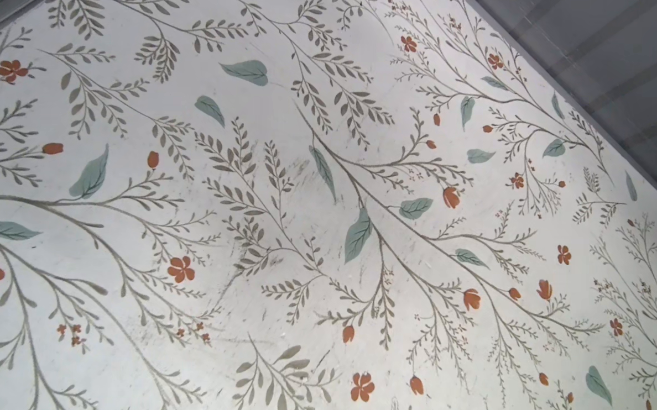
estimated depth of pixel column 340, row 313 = 234 millimeters.
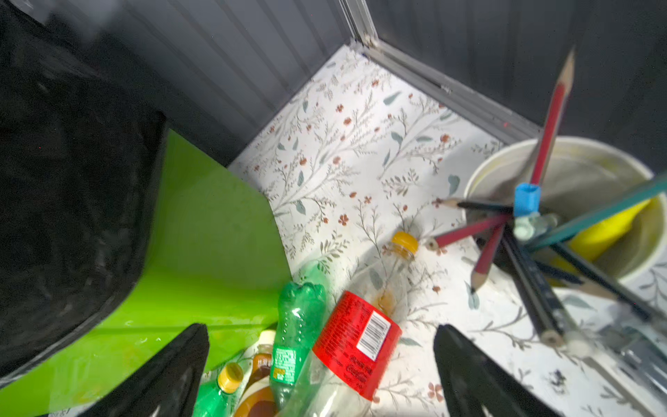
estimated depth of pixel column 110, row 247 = 160 millimeters.
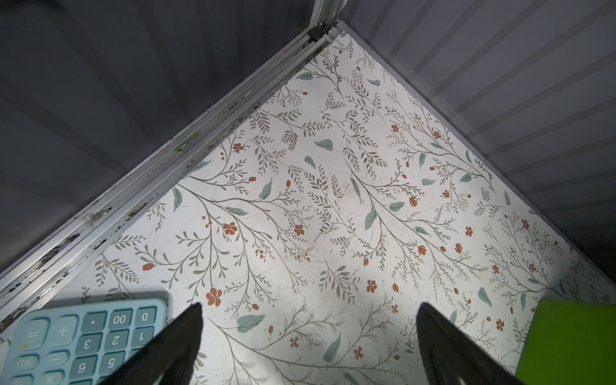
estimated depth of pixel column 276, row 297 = 271 millimeters.
